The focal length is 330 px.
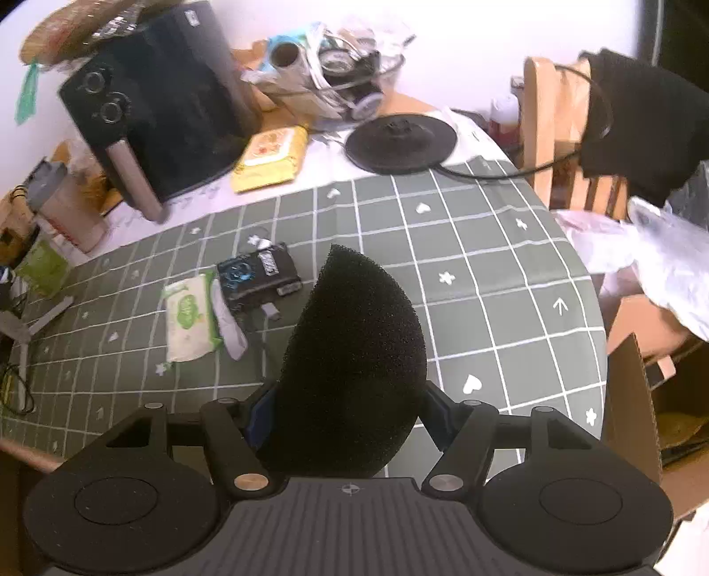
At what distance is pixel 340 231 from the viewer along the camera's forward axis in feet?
1.132

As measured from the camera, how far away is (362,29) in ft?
1.321

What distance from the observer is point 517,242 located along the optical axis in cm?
29.3

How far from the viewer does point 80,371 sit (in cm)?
32.3

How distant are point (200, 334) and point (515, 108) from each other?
703mm

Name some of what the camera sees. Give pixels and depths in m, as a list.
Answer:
- green checked tablecloth (488,275): 0.282 m

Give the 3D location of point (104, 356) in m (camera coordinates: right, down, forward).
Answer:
(-0.300, 0.059, 0.326)

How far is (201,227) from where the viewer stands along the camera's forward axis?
15.92 inches

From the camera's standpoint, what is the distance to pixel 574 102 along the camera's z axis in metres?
0.272

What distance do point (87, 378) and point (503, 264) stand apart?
487 mm

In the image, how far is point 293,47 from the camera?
26.3 cm

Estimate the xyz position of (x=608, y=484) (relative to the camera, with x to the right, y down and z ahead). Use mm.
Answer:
(54, 36, 46)

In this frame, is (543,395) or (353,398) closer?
(353,398)

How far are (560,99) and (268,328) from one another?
413mm

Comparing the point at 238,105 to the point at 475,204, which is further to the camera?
the point at 238,105

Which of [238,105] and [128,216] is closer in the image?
[238,105]

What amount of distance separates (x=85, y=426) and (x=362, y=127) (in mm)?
537

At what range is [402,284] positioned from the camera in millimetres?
295
